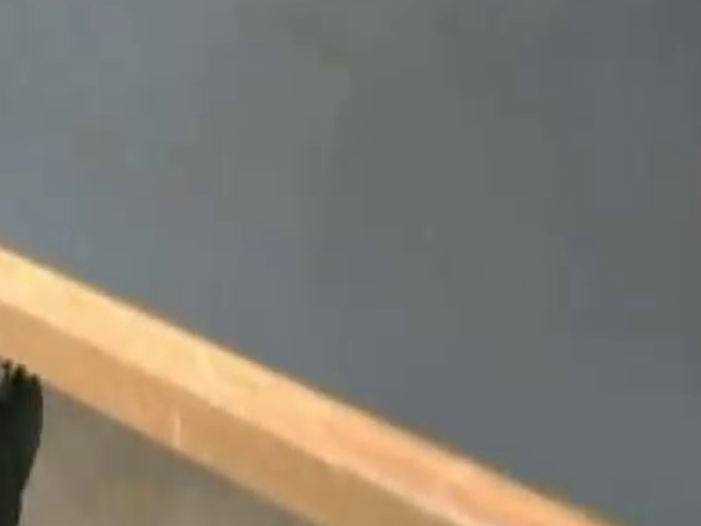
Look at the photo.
camera depth of pixel (438,120): 0.290 m
depth of pixel (269,372): 0.221 m
pixel (365,492) observed depth: 0.208 m
pixel (18,278) z distance from camera: 0.238 m
relative depth pixel (630,190) wrt pixel (318,393): 0.055 m
direct distance pixel (269,372)–pixel (438,120): 0.103 m
distance camera to pixel (122,254): 0.244 m
